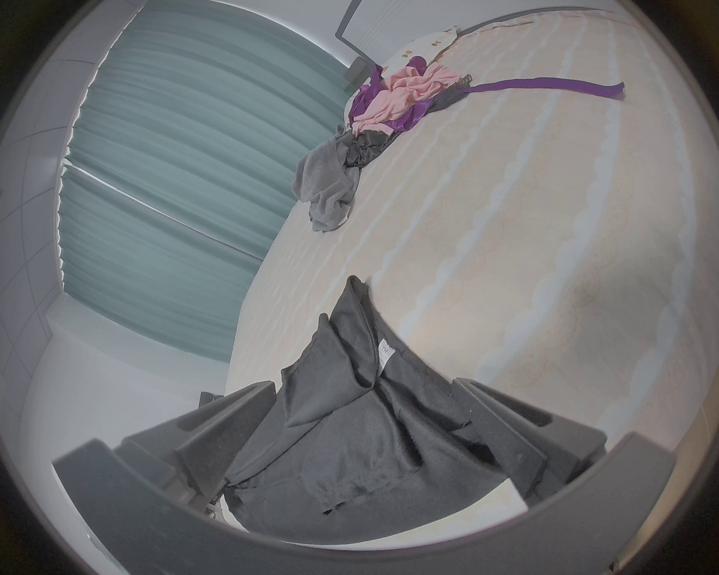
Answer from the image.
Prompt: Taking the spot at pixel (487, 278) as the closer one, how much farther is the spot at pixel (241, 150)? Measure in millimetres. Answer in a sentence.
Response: Depth difference is 960 mm.

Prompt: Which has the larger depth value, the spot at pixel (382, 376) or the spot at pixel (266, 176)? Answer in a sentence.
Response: The spot at pixel (266, 176) is the farther one.

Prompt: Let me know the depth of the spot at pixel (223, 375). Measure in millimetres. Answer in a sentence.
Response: It's 2013 mm away.

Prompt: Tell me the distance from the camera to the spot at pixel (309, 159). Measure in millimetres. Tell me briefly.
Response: Roughly 371 mm.

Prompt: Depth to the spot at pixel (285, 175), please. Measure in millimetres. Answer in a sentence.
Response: It's about 1304 mm away.

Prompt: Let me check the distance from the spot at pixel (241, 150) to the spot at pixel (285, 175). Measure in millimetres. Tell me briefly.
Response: About 389 mm, straight-line.

